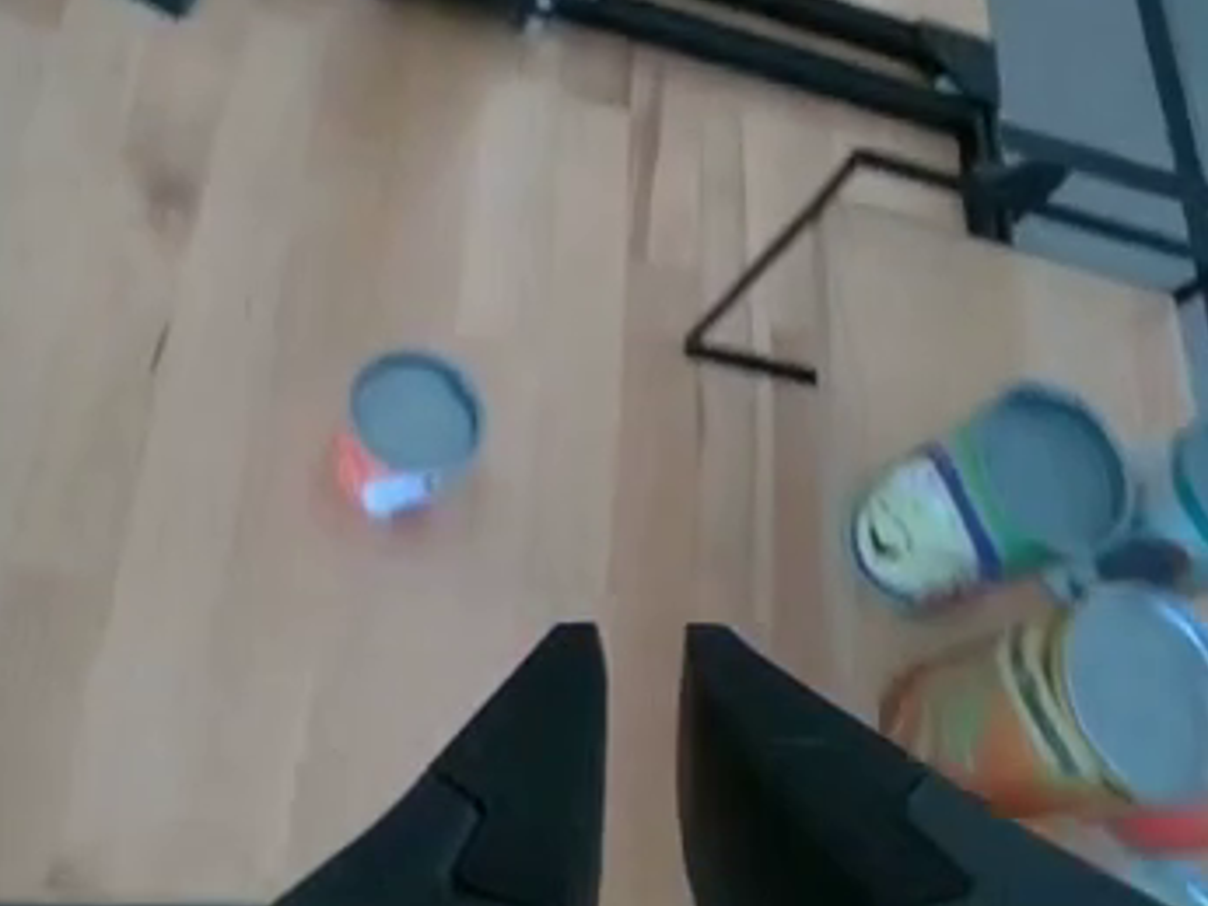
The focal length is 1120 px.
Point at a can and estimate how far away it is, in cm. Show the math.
Location: (1080, 711)
Edge pixels: (1029, 624), (1106, 808)
Size in the image = √((1106 − 1029)² + (808 − 624)²) = 199 px
Physical size ≈ 5.9 cm
Depth = focal length × physical size ÷ size in the image = 1120 × 5.9 ÷ 199 = 33.2 cm
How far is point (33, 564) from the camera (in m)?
0.502
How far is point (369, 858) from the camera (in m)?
0.062
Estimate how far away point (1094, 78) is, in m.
2.419
